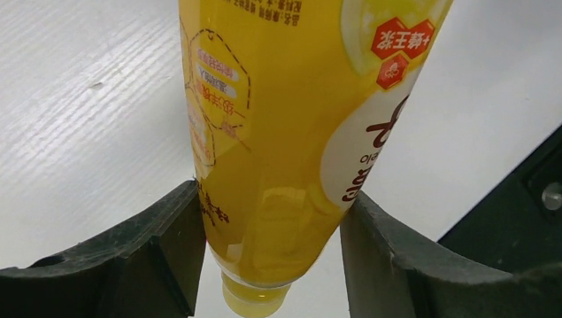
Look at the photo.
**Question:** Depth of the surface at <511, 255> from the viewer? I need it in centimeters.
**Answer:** ~40.3 centimeters

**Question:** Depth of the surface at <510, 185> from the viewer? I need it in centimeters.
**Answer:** ~38.7 centimeters

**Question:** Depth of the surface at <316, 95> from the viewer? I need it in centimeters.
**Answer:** ~7.6 centimeters

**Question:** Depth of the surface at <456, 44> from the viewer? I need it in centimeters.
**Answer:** ~34.0 centimeters

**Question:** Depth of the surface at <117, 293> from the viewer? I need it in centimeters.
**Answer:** ~7.1 centimeters

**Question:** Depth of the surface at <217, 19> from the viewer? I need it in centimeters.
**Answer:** ~7.0 centimeters

